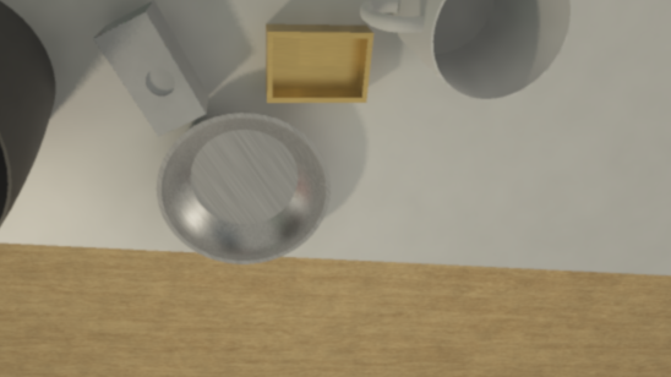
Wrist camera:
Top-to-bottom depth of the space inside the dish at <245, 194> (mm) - 28 millimetres
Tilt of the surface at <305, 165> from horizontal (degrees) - 44°
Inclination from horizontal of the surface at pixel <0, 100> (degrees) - 87°
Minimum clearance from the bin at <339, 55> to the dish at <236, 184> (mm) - 9 millimetres
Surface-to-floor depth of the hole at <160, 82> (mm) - 4 millimetres
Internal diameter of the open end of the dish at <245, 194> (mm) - 141 millimetres
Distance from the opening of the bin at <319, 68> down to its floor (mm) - 23 millimetres
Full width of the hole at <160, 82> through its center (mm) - 21 millimetres
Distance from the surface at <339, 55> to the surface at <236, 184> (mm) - 145 millimetres
